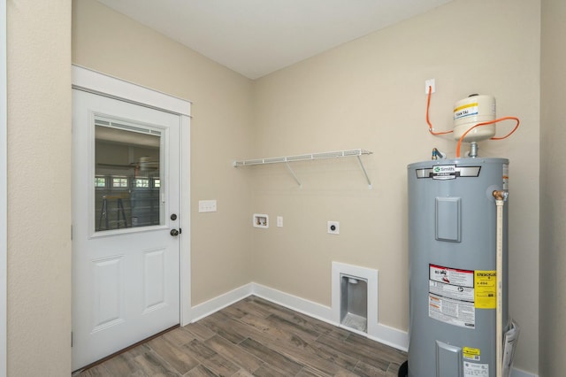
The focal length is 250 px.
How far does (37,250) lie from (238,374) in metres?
1.48

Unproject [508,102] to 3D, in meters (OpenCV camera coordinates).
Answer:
(1.49, -0.57, 1.65)

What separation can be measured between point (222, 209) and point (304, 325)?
145 centimetres

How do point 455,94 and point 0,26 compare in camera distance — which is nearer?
point 0,26

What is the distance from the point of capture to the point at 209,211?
2631 mm

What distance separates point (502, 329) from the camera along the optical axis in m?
1.38

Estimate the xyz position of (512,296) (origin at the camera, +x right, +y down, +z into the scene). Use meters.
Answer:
(1.52, 0.71, 1.65)

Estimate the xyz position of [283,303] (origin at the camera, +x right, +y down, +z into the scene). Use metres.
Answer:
(0.00, 1.30, 2.80)

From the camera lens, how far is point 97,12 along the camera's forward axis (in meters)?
1.84

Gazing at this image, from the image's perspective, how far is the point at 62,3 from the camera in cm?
142

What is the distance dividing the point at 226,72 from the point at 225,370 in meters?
2.83

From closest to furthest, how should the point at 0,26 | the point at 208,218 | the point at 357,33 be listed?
the point at 0,26 < the point at 357,33 < the point at 208,218

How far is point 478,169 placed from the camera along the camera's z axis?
4.31 ft

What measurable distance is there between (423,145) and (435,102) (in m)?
0.34

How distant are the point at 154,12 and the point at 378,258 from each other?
2.74m

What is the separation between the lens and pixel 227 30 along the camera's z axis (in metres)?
2.18

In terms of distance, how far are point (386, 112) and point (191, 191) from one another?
1.94 meters

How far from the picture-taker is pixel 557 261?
51.6 inches

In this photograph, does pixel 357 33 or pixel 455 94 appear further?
pixel 357 33

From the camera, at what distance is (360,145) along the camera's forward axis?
2266mm

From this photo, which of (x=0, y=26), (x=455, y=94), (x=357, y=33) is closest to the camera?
(x=0, y=26)

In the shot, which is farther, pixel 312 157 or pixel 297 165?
pixel 297 165

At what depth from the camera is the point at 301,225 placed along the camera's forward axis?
2.68m
